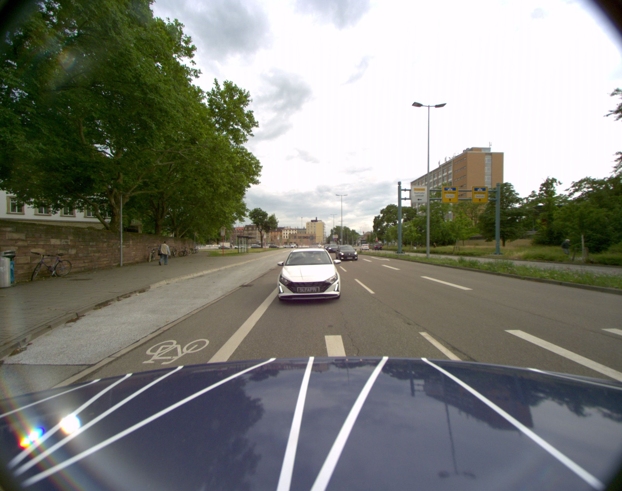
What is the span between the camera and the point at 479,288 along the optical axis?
7.61m

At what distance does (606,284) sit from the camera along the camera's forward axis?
6.82 m

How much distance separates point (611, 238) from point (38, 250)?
1626 inches

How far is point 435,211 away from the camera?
54618 millimetres

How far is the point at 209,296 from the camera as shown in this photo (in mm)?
7698

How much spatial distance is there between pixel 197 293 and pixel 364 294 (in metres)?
6.03

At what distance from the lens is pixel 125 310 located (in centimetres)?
594

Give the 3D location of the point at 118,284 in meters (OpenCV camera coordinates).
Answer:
(-7.59, 1.44, 8.55)

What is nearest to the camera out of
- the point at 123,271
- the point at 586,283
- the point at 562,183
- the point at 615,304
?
the point at 615,304

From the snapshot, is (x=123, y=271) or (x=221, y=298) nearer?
(x=221, y=298)

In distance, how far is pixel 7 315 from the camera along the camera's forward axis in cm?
500

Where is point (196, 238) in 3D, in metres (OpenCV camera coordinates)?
(-25.12, -2.13, 47.24)

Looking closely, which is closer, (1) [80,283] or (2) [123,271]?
(1) [80,283]

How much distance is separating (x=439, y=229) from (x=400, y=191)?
3455 centimetres

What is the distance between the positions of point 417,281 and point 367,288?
273 cm

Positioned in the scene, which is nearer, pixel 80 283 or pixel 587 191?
pixel 80 283

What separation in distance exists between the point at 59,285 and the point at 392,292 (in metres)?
12.2

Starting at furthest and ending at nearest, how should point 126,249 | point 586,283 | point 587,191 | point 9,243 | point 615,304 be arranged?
point 587,191 → point 126,249 → point 9,243 → point 586,283 → point 615,304

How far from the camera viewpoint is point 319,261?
759 cm

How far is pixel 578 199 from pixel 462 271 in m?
32.2

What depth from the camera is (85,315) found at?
17.0 feet

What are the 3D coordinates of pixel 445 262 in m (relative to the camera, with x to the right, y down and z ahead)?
(8.57, 0.96, 14.03)

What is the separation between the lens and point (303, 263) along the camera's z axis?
8.46 meters
